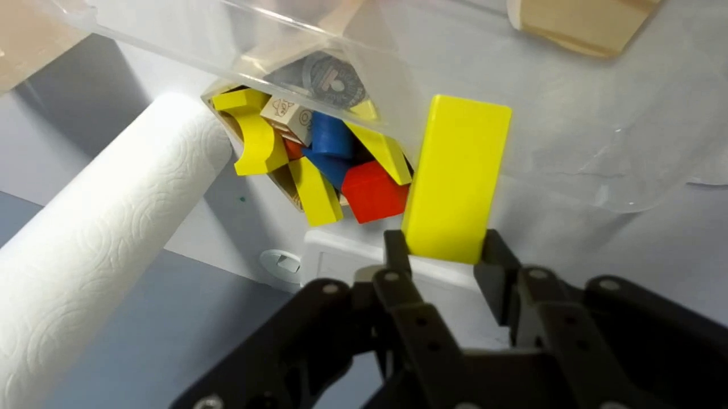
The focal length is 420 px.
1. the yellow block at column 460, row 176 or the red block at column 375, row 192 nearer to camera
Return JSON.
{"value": "yellow block"}
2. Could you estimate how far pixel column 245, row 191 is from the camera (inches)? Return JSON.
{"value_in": 19.4}
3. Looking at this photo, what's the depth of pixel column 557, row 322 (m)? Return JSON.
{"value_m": 0.097}
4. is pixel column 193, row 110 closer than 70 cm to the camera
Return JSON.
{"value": true}
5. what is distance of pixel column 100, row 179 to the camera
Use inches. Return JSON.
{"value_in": 13.1}
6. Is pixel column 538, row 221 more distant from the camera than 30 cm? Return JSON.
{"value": true}
